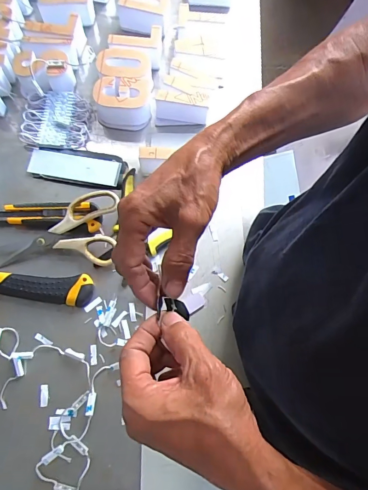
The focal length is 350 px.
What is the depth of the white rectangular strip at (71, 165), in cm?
53.9
